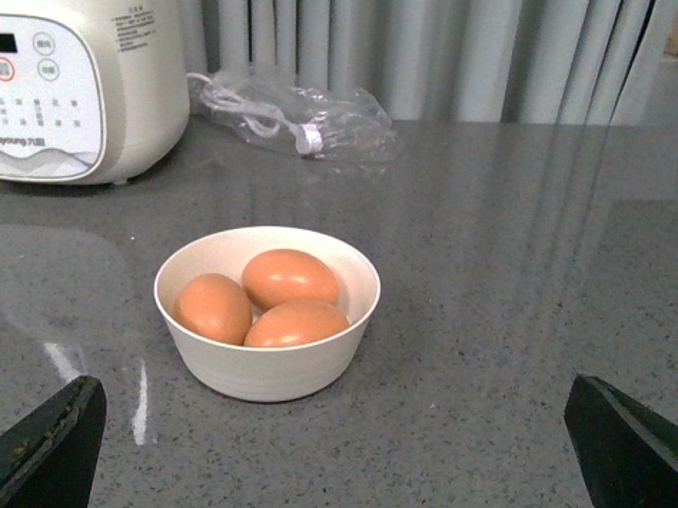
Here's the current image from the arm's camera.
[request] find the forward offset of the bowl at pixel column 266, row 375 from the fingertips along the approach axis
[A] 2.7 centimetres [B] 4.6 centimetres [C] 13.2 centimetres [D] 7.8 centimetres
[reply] C
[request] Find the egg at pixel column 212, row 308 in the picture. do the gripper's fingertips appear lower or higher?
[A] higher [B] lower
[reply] B
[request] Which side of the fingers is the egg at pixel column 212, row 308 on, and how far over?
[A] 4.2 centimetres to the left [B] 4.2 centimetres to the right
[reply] A
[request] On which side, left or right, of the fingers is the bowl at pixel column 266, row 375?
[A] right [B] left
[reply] B
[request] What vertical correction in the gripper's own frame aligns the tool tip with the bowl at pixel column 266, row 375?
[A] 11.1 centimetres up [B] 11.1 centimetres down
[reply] B
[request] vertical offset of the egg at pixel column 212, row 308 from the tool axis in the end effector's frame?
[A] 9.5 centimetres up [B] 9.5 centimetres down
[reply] B
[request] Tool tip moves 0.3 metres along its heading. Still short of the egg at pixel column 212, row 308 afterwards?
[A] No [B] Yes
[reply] A
